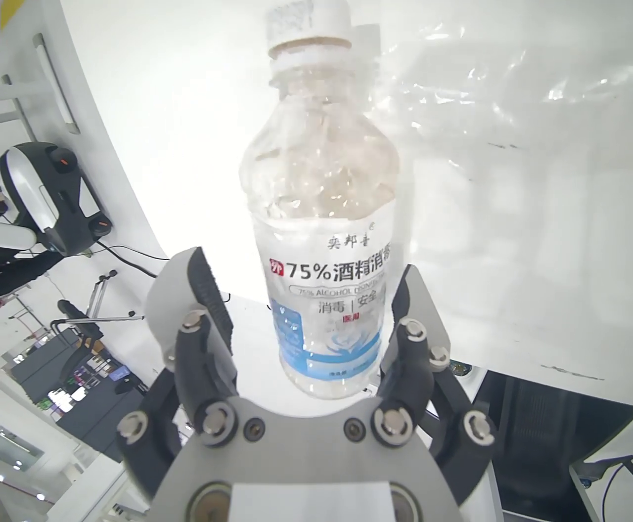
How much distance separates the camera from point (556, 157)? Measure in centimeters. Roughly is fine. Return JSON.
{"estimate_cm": 9}
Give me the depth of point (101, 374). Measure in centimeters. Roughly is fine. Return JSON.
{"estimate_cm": 389}
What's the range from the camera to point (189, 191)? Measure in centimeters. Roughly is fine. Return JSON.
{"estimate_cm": 18}
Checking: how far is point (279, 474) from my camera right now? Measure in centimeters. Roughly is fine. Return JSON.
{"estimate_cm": 5}
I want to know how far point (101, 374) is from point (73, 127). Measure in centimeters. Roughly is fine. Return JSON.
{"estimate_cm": 446}
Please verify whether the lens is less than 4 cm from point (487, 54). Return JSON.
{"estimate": false}
